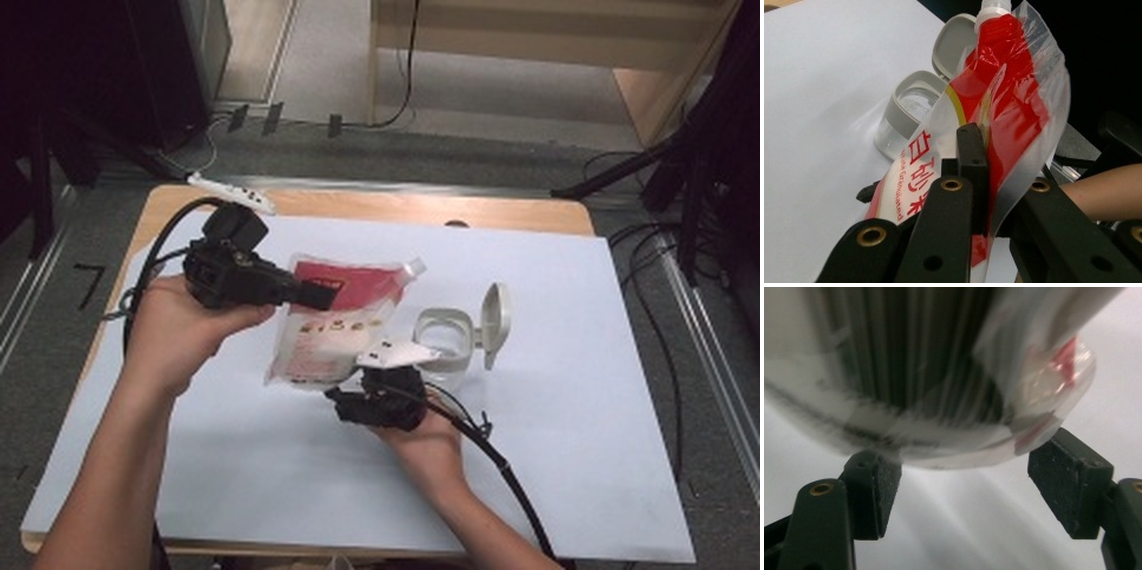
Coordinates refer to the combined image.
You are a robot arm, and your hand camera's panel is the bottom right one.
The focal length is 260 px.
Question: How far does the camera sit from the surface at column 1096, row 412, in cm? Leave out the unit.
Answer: 16.3

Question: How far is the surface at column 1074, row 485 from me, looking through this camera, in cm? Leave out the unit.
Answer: 7.3

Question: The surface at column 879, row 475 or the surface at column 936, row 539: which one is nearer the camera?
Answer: surface at column 879, row 475

